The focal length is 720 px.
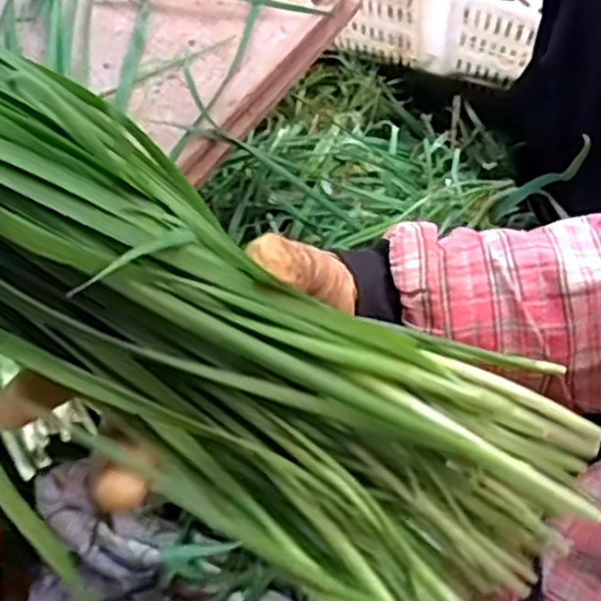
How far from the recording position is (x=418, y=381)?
274 millimetres

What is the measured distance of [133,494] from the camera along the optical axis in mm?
233

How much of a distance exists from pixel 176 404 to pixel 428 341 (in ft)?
0.372

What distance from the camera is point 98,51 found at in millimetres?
516

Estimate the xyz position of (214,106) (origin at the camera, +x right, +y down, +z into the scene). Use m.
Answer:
(-0.060, -0.136, 0.493)

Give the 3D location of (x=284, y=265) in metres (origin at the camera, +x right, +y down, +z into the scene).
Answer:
(-0.005, -0.013, 0.241)

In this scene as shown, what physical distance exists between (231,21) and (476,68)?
33.3 centimetres

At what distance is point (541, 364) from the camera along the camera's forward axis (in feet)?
1.054

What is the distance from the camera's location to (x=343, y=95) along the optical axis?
763mm

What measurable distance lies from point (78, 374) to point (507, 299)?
0.187m

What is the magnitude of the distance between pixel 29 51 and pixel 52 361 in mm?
371

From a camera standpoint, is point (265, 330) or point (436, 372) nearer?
point (265, 330)

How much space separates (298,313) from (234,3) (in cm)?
34.2

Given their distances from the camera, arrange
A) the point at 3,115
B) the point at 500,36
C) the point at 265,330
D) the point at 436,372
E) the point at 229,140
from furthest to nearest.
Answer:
the point at 500,36
the point at 229,140
the point at 436,372
the point at 265,330
the point at 3,115

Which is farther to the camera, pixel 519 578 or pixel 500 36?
pixel 500 36

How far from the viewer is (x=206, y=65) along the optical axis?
49.9 cm

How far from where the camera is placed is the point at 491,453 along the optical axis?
0.277m

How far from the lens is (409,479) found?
28.3 centimetres

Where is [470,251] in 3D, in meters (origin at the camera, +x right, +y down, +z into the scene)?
(0.081, -0.024, 0.336)

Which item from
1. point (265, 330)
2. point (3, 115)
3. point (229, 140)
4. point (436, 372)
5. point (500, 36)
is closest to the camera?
point (3, 115)

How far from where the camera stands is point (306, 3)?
0.501 meters

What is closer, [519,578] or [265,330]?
[265,330]

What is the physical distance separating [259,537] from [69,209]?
0.118 metres
